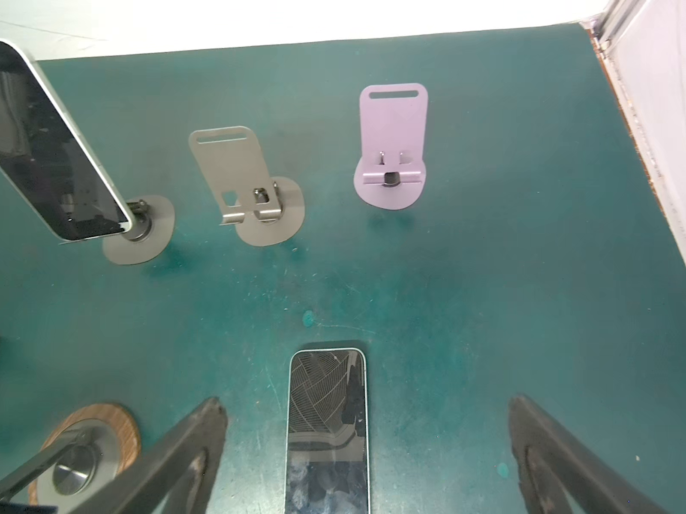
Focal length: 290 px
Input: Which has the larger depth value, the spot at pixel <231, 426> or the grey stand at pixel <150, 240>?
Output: the grey stand at pixel <150, 240>
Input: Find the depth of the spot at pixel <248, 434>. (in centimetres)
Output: about 27.3 centimetres
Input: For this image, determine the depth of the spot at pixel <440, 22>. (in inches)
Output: about 16.0 inches
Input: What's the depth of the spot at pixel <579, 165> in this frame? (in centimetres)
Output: about 31.3 centimetres
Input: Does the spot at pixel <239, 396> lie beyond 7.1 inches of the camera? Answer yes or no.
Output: yes
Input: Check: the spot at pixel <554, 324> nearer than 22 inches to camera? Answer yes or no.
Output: yes
